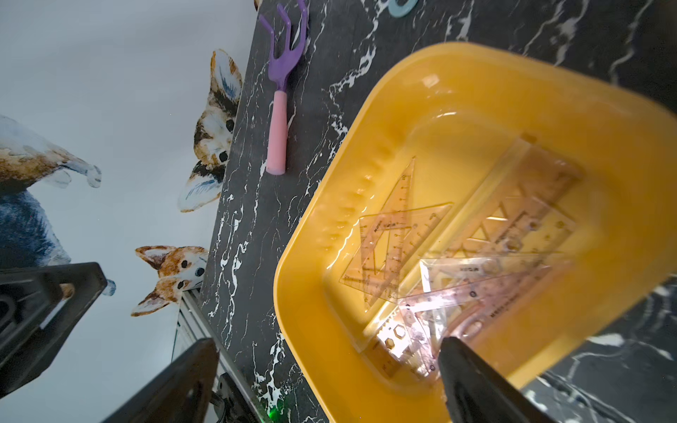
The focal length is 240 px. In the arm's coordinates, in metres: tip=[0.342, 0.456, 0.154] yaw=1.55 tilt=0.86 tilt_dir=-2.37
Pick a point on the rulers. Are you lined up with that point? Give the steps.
Rulers: pixel (451, 253)
Spot straight below the gripper: (433, 293)
Error right in the image ≈ 0.014 m
Error up in the image ≈ 0.031 m
Image right, in the arm's axes = (cos(yaw), sin(yaw)) = (cos(1.55), sin(1.55)) = (0.021, 1.000)
Image up, in the arm's axes = (-sin(yaw), cos(yaw)) = (-1.000, 0.021)
Move = error right × image right + error up × image up = 0.014 × (0.021, 1.000) + 0.031 × (-1.000, 0.021) = (-0.031, 0.015) m
Target = tip + move = (0.342, 0.456) + (-0.031, 0.015) = (0.311, 0.471) m
Distance to move = √((-0.031)² + 0.015²) = 0.034 m
Lined up (within 0.02 m)? 0.034 ≥ 0.02, so no
